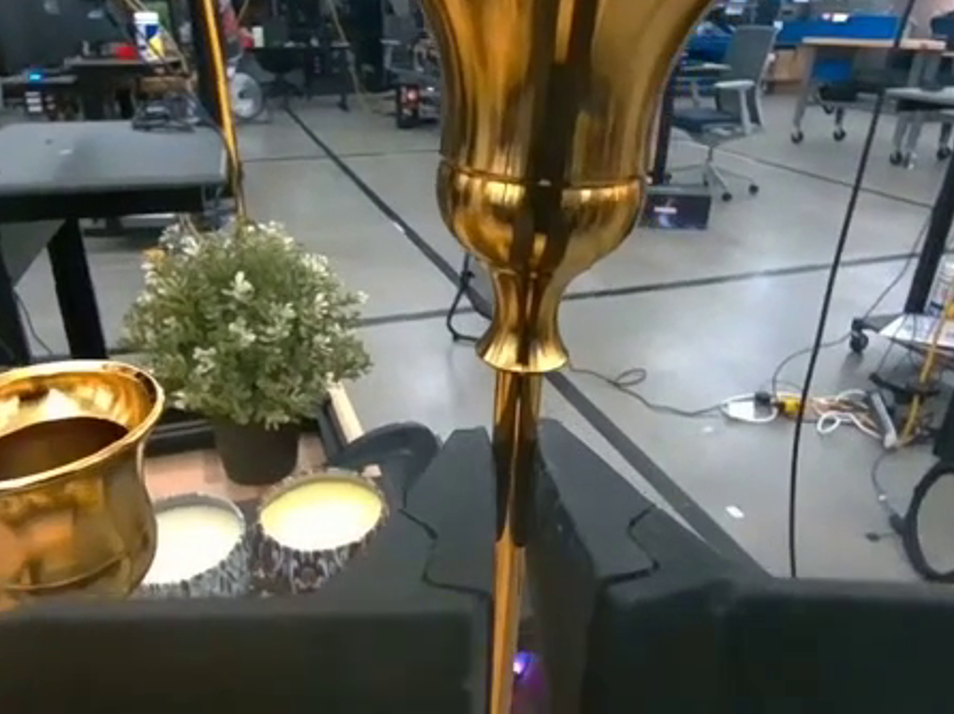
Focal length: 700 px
Prompt: Horizontal direction for moving the small potted plant to the shiny brass candlestick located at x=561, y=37? (left/right)
Response: right

Prompt: Is the small potted plant less wide than 30 cm? Reply YES or NO.
Response: YES

Prompt: Depth from the camera, the shiny brass candlestick as reference: is the small potted plant closer or farther?
Response: farther

Prompt: Up or down: where is the shiny brass candlestick in the image relative to the small potted plant?
Response: up

